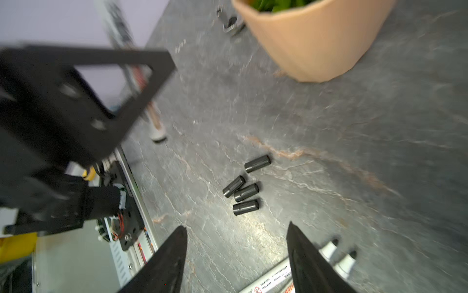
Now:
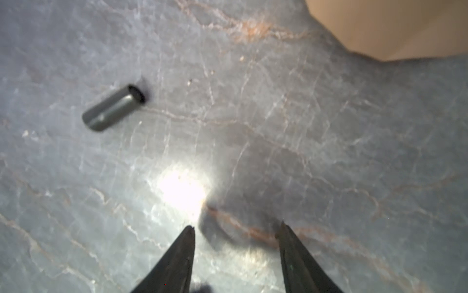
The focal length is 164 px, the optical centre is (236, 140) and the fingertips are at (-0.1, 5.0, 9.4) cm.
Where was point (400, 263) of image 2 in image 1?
[356, 163]
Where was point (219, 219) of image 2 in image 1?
[265, 148]
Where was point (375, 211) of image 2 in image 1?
[339, 137]
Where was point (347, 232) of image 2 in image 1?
[326, 149]
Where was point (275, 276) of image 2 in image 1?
[291, 174]
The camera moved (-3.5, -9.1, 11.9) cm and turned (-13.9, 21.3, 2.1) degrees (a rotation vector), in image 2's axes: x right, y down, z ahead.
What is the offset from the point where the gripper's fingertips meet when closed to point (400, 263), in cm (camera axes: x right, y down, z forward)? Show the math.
Match in image 1: (356, 163)
Lens distortion: small
Corrected for the turn = (356, 163) rotated by (13.9, -21.3, -2.1) degrees = (279, 119)
Shift in y = 119 - 263 = -144 px
Pixels from centre = 119 - 140 = -21 px
Depth = (focal length × move down - pixels from centre × move ahead) / shift = (164 × (-9.1) - (-21) × 11.9) / (-144) = (-1492.4 - (-249.9)) / (-144) = -1242.5 / (-144) = 8.6 cm
Right of the camera ≈ 8.6 cm
Down from the camera ≈ 6.0 cm
From the fingertips = (right, down, depth) - fingertips = (8.6, 6.0, 8.6) - (-0.1, 5.0, 9.4) = (8.7, 1.0, -0.8) cm
Between the fingers? no
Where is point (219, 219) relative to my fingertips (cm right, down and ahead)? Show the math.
Match in image 1: (265, 148)
Lens distortion: small
Corrected for the turn = (265, 148) rotated by (13.9, -21.3, -2.1) degrees = (203, 107)
Shift in y = 107 - 219 = -112 px
Pixels from centre = 107 - 140 = -33 px
Depth = (focal length × move down - pixels from centre × move ahead) / shift = (164 × (-9.1) - (-33) × 11.9) / (-112) = (-1492.4 - (-392.7)) / (-112) = -1099.7 / (-112) = 9.8 cm
Right of the camera ≈ -1.0 cm
Down from the camera ≈ 4.4 cm
From the fingertips = (right, down, depth) - fingertips = (-1.0, 4.4, 9.8) - (-0.1, 5.0, 9.4) = (-0.9, -0.6, 0.4) cm
Between the fingers? maybe
